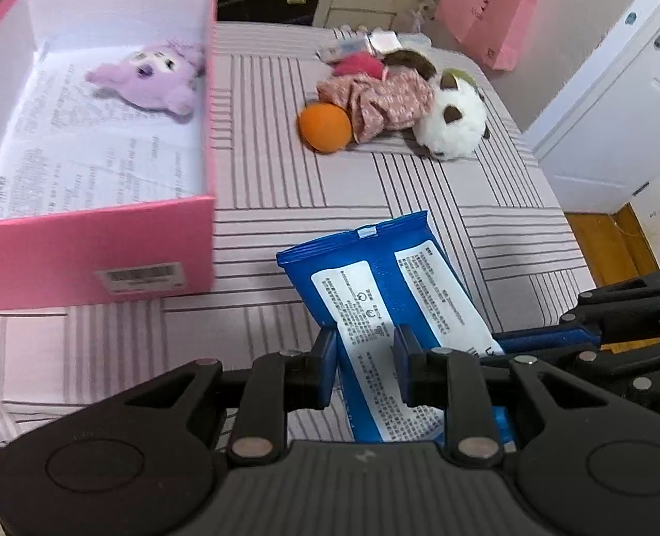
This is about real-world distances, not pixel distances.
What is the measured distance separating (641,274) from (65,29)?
6.675ft

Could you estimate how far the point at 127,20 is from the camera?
28.7 cm

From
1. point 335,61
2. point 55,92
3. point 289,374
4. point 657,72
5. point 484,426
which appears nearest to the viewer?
point 484,426

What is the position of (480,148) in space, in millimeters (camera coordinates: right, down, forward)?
(165, -132, 389)

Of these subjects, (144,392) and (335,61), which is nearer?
(144,392)

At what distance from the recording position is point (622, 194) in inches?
51.48

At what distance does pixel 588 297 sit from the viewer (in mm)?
166

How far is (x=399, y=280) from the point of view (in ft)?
0.604

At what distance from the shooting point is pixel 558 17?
655 mm

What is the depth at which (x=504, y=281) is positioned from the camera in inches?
12.45

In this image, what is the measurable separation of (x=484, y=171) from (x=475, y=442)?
0.365 metres

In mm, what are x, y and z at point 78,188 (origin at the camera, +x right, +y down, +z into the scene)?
(-194, -57, 246)

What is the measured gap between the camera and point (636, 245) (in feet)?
4.498

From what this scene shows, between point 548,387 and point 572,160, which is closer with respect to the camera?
point 548,387

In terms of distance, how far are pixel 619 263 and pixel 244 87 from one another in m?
1.706

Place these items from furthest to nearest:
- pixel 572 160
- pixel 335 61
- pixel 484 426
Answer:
pixel 572 160
pixel 335 61
pixel 484 426

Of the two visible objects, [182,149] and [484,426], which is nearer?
[484,426]

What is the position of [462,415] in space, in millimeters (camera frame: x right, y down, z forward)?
(26, 30, 71)

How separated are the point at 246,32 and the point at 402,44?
0.591 ft

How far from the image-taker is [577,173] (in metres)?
1.083

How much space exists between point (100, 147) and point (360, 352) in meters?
0.262

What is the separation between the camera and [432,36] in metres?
1.063

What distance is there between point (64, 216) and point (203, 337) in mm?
126
